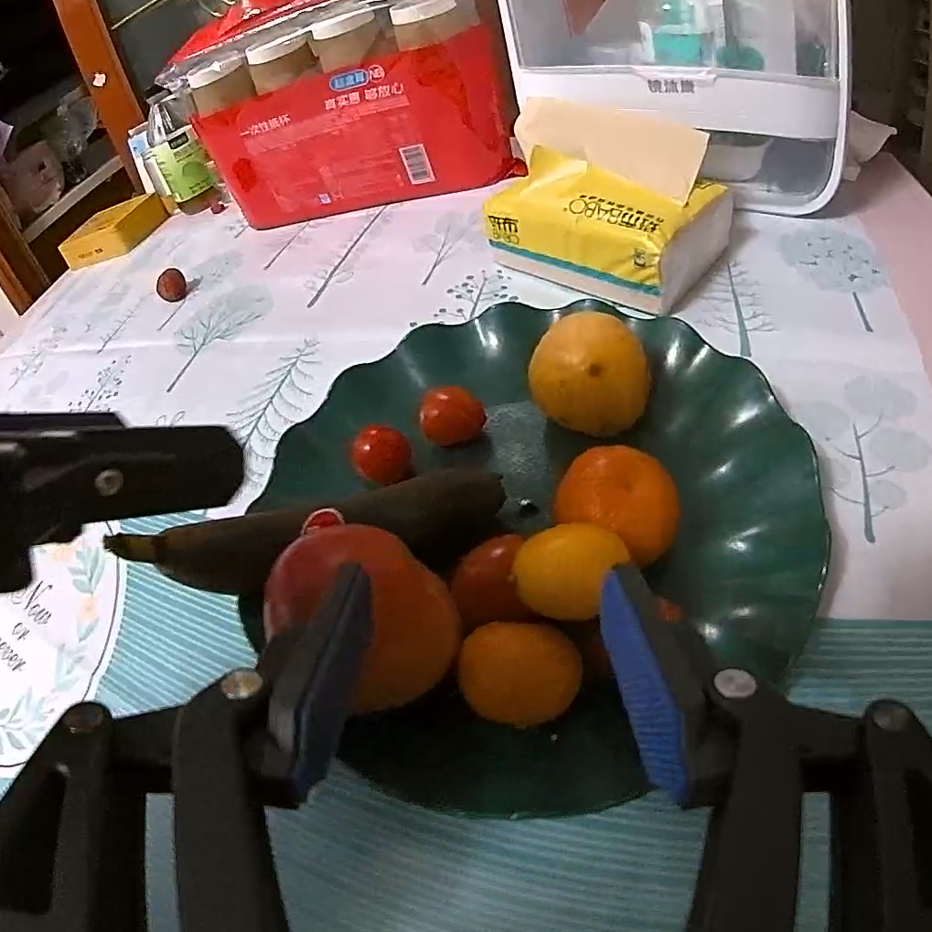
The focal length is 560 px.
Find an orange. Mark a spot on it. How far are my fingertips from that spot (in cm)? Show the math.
Where the fingertips would meet: pixel (489, 584), depth ≈ 12.9 cm
Orange: pixel (617, 487), depth ≈ 19.0 cm
Ahead = object depth - fingertip depth = 19.0 - 12.9 = 6.1 cm
Right of the fingertips ≈ 4.5 cm
Down from the fingertips ≈ -1.6 cm
Total distance = √(ahead² + right² + down²) = √(6.1² + 4.5² + (-1.6)²) = 7.7 cm
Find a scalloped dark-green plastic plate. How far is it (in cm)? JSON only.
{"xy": [744, 566], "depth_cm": 18.9}
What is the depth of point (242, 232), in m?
0.554
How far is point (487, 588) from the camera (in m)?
0.181
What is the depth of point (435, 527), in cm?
21.2
